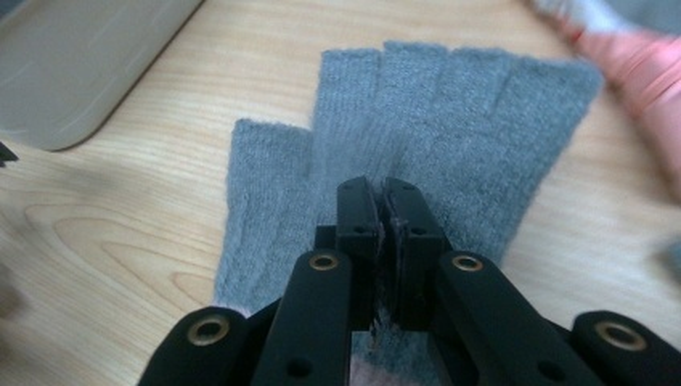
Operator: Would you say the spot at x=370, y=262 is behind the grey glove at x=434, y=113, depth-wise, from the camera's view?
Robot: No
Operator: Would you say the spot at x=174, y=248 is behind the spot at x=191, y=42, depth-wise, from the camera's view?
Robot: No
Operator: Would you say the spot at x=76, y=243 is behind the spot at x=657, y=182, depth-wise, from the camera's view?
Robot: Yes
Operator: Would you say the spot at x=662, y=266 is behind the spot at x=590, y=113, depth-wise, from the camera's view?
Robot: No
Operator: Estimate the real-world distance between the grey glove at x=434, y=113 and the spot at x=662, y=266. Answer in cm. A rough figure will do.
Robot: 10cm
